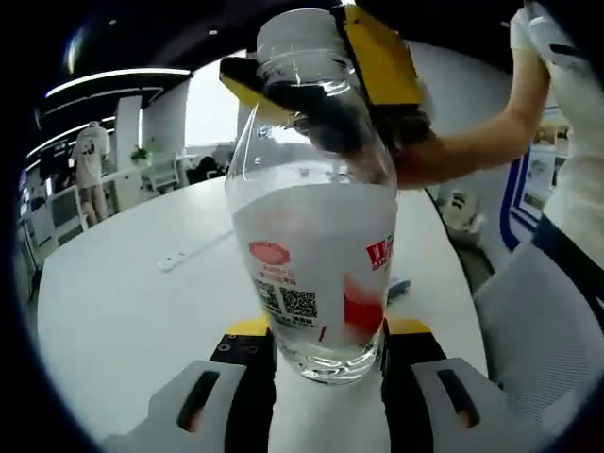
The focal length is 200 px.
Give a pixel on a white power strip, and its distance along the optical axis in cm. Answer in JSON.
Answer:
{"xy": [189, 253], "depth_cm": 37.1}

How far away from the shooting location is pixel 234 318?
0.25 m

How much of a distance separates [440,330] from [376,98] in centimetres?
32.1

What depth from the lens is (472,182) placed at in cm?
139.1

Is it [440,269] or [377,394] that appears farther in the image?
[440,269]

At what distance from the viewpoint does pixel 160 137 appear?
3.27 m

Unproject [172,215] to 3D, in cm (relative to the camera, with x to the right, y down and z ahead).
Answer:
(-49.5, -5.6, 53.1)

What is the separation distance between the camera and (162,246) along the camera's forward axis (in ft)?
1.23

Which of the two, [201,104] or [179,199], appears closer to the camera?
[179,199]

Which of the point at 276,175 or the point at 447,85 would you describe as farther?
the point at 447,85

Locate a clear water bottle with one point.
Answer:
(311,236)

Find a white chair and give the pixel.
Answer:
(538, 321)

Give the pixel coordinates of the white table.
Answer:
(123,311)

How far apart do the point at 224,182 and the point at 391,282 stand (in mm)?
951

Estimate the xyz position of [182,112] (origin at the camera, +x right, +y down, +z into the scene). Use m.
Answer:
(-2.964, -2.561, 2.936)

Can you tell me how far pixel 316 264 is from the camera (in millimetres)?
57

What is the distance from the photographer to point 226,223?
0.52 meters

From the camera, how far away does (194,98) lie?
273.8 centimetres

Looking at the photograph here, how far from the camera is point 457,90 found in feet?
4.46

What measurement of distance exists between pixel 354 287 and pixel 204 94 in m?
4.34

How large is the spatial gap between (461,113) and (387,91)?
234.6 centimetres
